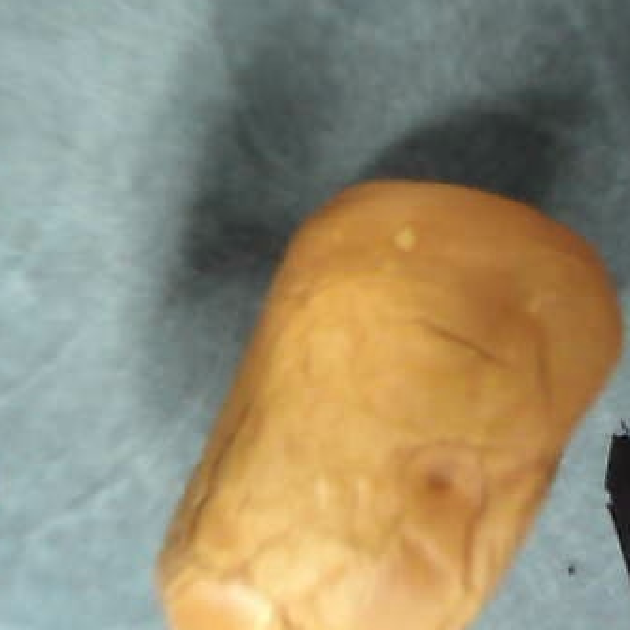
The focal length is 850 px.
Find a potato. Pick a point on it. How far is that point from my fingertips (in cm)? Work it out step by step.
Where the fingertips would meet: pixel (305, 469), depth ≈ 12.3 cm
Potato: pixel (396, 455), depth ≈ 10.8 cm
Ahead = object depth - fingertip depth = 10.8 - 12.3 = -1.5 cm
Right of the fingertips ≈ 1.1 cm
Down from the fingertips ≈ -0.5 cm
Distance = √(ahead² + right² + down²) = √((-1.5)² + 1.1² + (-0.5)²) = 1.9 cm
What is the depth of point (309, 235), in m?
0.120
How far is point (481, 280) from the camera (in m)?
0.107
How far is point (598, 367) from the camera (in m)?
0.113
